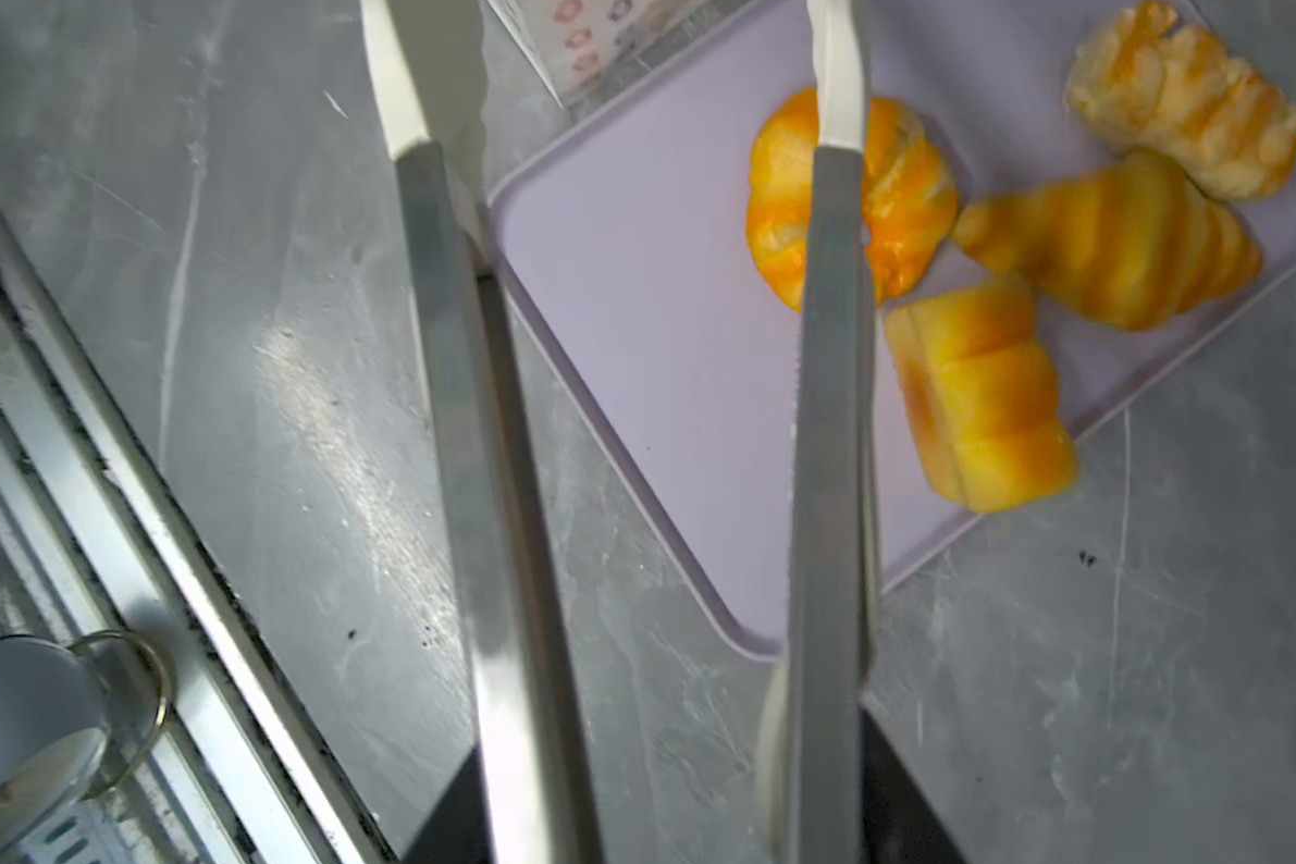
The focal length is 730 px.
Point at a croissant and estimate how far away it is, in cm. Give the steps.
Location: (1108, 237)
Edges: (1084, 174), (1133, 330)
Apparent size = √((1133 − 1084)² + (330 − 174)²) = 164 px
Real size ≈ 7.5 cm
Depth = focal length × real size / apparent size = 730 × 7.5 / 164 = 33.4 cm
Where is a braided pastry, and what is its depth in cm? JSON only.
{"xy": [1187, 101], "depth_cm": 35.3}
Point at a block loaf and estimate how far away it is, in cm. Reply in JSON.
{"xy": [985, 396], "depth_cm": 31.0}
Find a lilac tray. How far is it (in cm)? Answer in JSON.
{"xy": [633, 283], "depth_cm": 38.5}
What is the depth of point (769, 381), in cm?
38.2
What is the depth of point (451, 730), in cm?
36.8
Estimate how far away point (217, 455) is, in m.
0.377
